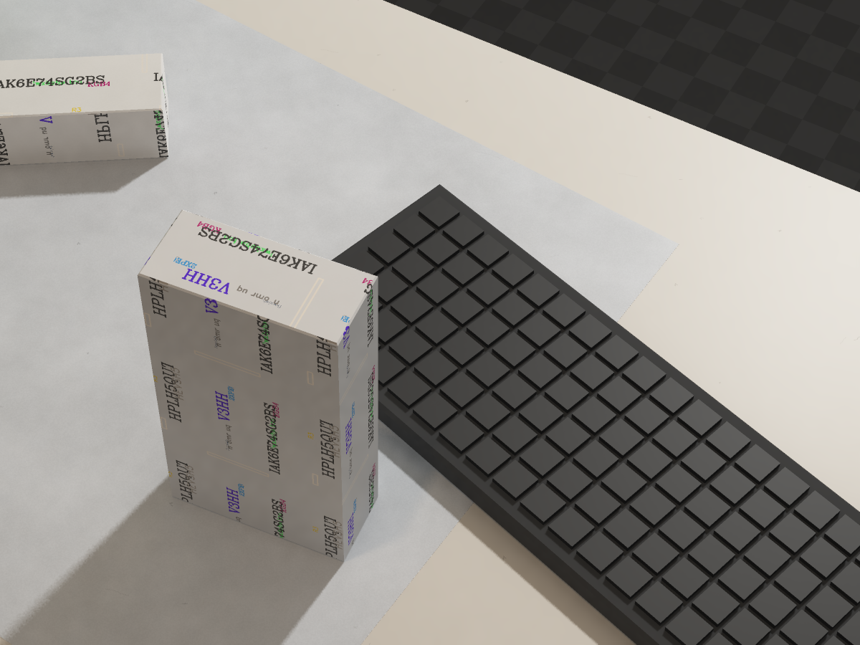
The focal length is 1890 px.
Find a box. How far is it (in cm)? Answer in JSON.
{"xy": [265, 381], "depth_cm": 82.7}
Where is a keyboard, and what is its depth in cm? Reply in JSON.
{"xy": [599, 446], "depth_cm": 94.5}
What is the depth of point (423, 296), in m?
1.007
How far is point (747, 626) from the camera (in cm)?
88.4
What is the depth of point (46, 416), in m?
0.970
